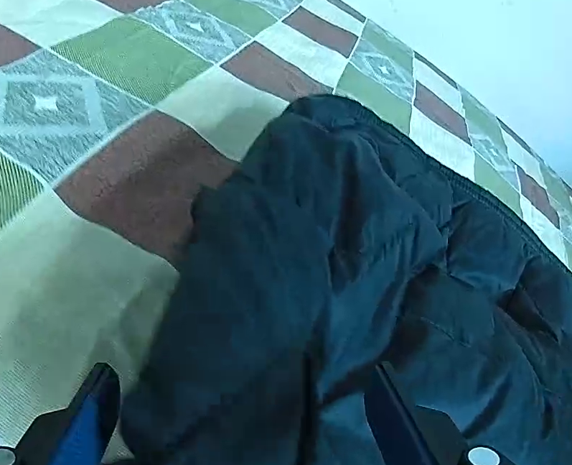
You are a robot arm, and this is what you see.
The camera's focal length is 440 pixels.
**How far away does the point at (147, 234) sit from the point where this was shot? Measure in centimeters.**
Approx. 20.4 cm.

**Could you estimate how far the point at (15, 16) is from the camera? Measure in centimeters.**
Approx. 27.1 cm.

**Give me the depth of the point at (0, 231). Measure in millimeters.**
Approx. 160 mm.

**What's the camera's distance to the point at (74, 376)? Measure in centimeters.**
Approx. 13.9 cm.

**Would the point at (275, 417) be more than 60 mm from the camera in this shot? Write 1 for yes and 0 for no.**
1

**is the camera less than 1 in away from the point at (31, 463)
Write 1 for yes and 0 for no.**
0

